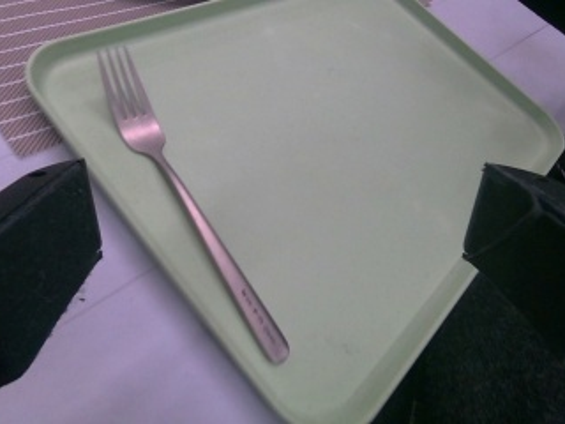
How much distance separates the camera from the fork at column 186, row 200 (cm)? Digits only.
20.1
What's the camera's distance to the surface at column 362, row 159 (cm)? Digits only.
27.1
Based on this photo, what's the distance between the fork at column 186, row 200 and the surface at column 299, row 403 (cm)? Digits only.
11.3
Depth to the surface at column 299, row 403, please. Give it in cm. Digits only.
17.3
